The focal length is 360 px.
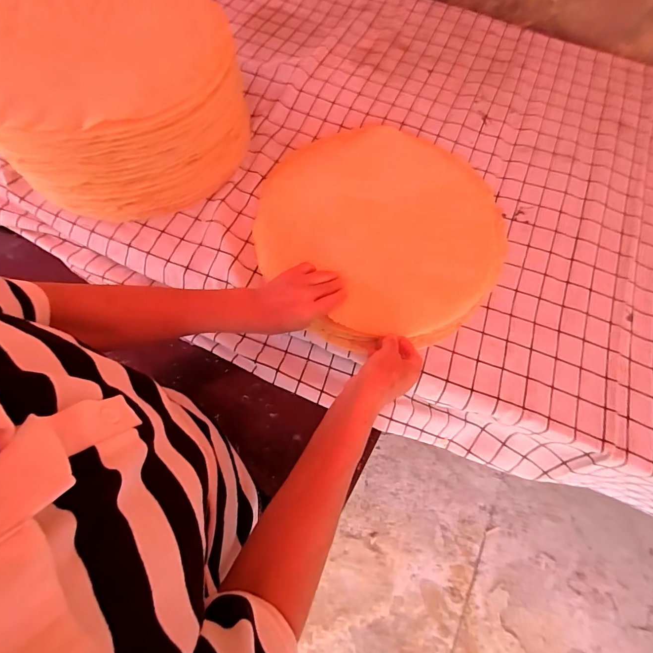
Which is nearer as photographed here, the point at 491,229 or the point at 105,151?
the point at 105,151

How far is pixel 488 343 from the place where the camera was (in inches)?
19.79

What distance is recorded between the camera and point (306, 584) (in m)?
0.304

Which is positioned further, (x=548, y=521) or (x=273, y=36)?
(x=548, y=521)

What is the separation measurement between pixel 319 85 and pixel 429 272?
43.2 centimetres

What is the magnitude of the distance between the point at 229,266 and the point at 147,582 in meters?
0.404

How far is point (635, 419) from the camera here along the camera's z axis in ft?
1.552

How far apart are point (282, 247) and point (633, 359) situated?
522mm

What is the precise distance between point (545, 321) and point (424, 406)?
0.698ft

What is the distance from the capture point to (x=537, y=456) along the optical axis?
21.49 inches

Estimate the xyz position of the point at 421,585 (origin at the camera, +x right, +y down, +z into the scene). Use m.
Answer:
(0.279, 0.746, 1.119)

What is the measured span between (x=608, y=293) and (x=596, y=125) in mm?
348

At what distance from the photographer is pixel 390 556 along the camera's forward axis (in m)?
1.136

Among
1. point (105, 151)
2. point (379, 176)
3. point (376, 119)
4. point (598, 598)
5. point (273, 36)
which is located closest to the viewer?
point (105, 151)

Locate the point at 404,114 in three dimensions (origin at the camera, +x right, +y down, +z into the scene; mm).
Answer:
(145, -395, 623)

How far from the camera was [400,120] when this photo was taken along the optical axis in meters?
0.617

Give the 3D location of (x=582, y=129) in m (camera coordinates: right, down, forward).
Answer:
(0.474, -0.368, 0.625)

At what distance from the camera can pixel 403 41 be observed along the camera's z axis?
0.688m

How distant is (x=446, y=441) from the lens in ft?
1.889

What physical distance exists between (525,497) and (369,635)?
0.606 metres

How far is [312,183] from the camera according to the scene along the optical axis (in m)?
0.562

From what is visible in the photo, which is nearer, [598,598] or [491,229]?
[491,229]

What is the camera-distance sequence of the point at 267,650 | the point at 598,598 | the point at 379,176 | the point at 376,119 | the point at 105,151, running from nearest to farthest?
the point at 267,650
the point at 105,151
the point at 379,176
the point at 376,119
the point at 598,598
